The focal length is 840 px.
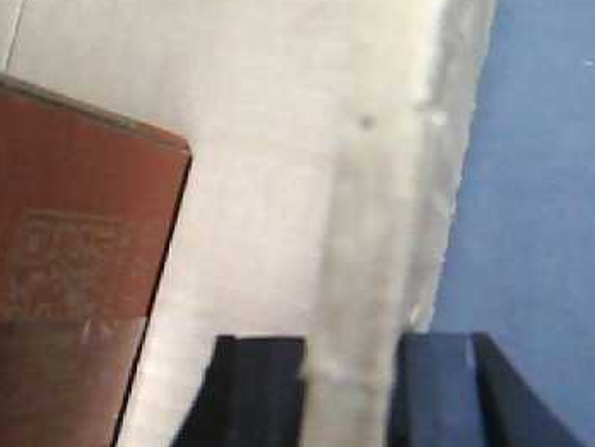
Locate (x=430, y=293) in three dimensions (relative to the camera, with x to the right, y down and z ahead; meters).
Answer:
(0.031, 0.016, 0.197)

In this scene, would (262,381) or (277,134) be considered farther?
(277,134)

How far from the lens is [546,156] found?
614 mm

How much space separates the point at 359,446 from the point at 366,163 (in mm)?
29

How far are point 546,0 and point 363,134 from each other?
0.68m

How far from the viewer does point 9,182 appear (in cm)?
18.5

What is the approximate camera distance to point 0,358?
19.7 cm

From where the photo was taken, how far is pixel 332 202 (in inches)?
3.33

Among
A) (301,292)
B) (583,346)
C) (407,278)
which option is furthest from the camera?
(583,346)

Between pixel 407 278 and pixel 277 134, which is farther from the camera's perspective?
pixel 277 134

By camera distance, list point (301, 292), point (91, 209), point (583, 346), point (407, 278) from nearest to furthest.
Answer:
point (407, 278) < point (91, 209) < point (301, 292) < point (583, 346)

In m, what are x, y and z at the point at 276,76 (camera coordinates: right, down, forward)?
(-0.007, -0.048, 0.271)

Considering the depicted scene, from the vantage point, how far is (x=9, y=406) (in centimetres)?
20.6

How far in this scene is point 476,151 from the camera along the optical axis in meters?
0.62

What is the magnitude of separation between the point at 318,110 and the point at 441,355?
0.17m

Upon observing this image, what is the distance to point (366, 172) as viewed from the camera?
0.271ft

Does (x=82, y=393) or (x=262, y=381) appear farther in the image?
(x=82, y=393)

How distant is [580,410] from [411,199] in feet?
1.57

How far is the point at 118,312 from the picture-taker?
0.807 ft

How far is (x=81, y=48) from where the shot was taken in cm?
28.3

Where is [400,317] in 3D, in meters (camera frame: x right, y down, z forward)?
(0.011, 0.010, 0.089)

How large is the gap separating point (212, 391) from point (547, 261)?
0.50 metres
